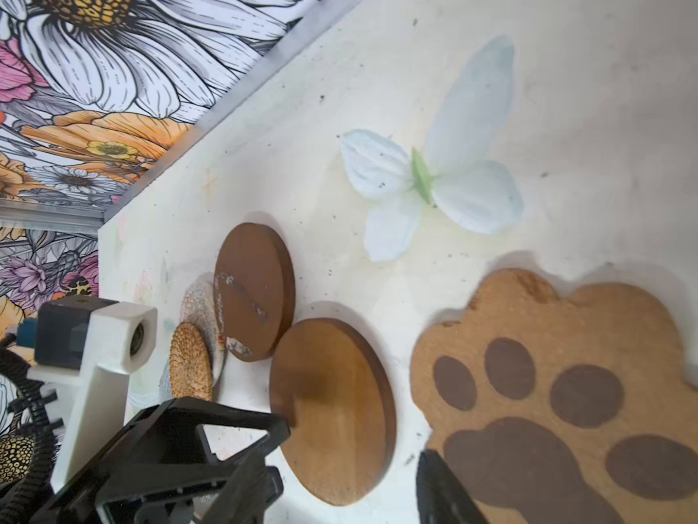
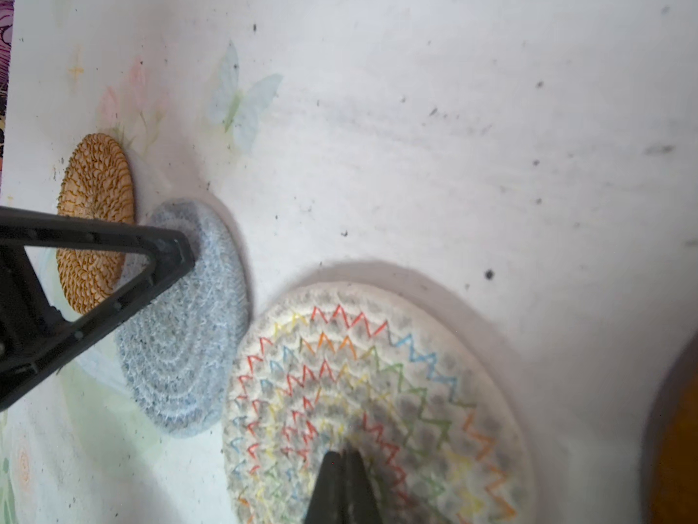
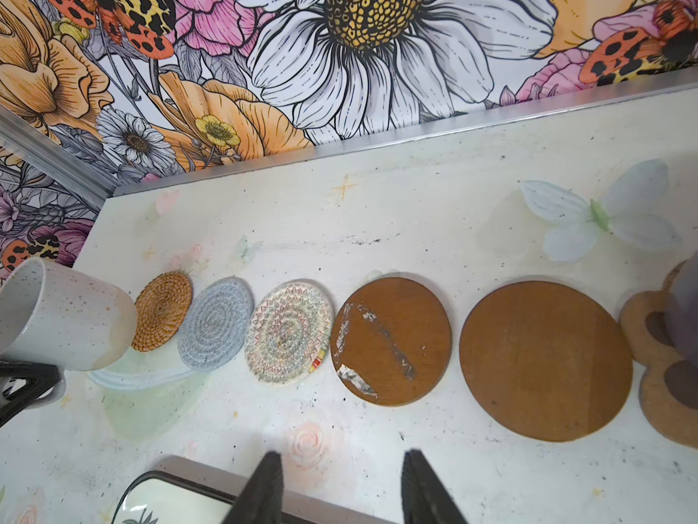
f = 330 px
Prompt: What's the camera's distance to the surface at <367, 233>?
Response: 36.2 cm

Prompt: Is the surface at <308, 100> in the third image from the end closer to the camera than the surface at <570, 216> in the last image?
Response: yes

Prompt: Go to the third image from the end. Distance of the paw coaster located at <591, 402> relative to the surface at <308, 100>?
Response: 23.3 cm

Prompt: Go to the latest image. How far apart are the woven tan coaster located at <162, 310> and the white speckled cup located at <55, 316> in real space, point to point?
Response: 15.5 cm

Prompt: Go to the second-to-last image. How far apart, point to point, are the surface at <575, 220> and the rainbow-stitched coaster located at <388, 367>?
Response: 5.5 cm

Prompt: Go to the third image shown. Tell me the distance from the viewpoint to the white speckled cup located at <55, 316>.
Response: 27.3 cm

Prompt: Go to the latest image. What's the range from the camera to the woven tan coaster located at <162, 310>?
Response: 42.7 cm

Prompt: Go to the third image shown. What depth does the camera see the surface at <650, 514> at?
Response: 19.2 cm

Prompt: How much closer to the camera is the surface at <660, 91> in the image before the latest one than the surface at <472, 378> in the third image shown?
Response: 18.3 cm

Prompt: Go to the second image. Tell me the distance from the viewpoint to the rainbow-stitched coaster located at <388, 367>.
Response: 8.8 cm

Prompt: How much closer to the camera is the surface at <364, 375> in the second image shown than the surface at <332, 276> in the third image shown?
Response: 26.2 cm

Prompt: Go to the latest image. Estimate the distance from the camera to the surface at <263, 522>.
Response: 6.8 cm

